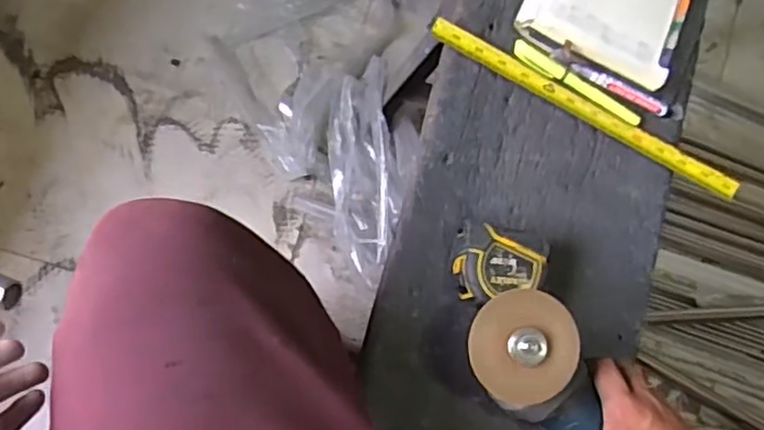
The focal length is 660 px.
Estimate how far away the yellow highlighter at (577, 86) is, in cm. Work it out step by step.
Edge pixels: (513, 44), (637, 126)
True size ≈ 14.5 cm
Size in pixels = √((637 − 513)² + (126 − 44)²) = 149 px
Depth = focal length × true size ÷ size in pixels = 660 × 14.5 ÷ 149 = 64.2 cm
